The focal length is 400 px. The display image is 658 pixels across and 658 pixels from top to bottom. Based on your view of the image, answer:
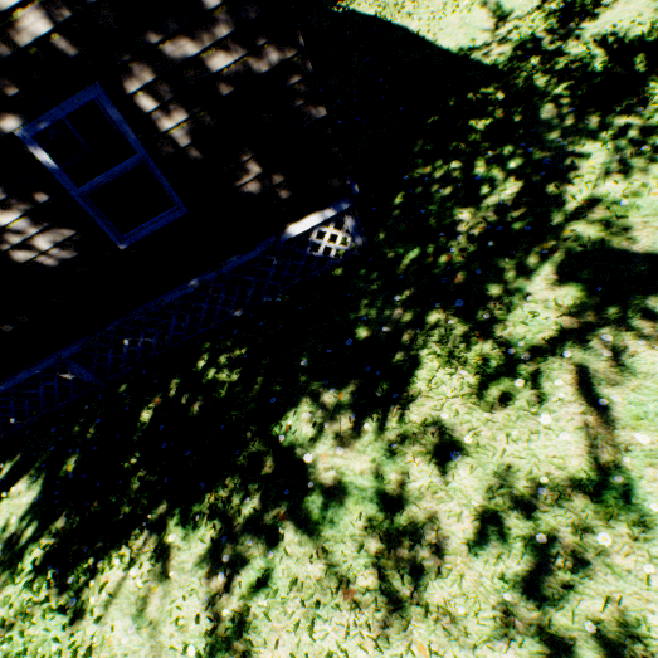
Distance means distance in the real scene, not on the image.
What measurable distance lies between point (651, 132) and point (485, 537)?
240 inches

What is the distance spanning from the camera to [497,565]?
3407 millimetres

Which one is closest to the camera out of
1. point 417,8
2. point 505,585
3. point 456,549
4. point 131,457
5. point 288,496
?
point 505,585

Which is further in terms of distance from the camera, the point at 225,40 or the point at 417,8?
the point at 417,8

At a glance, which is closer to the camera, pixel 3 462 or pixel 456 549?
pixel 456 549

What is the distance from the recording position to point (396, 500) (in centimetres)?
400

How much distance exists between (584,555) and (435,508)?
1.17m

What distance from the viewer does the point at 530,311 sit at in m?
4.82

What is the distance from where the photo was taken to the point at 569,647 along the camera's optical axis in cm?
292

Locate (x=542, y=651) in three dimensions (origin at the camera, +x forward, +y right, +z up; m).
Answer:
(2.92, 1.55, -2.36)

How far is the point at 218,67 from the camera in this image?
4367 millimetres

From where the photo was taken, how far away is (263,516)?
4317 millimetres

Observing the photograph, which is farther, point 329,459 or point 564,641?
point 329,459

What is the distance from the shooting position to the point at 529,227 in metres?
5.72

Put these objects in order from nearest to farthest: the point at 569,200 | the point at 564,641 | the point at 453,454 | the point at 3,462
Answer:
the point at 564,641, the point at 453,454, the point at 569,200, the point at 3,462

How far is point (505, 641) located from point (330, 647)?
4.69 feet

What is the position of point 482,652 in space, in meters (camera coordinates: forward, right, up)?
(3.07, 1.18, -2.52)

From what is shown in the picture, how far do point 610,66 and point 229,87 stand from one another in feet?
22.3

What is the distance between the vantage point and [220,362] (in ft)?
20.0

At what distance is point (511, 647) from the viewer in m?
3.05

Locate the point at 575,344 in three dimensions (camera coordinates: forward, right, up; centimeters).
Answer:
(447, 260, -18)

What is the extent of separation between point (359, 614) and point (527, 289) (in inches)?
159

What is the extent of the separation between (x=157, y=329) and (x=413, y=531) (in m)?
4.79
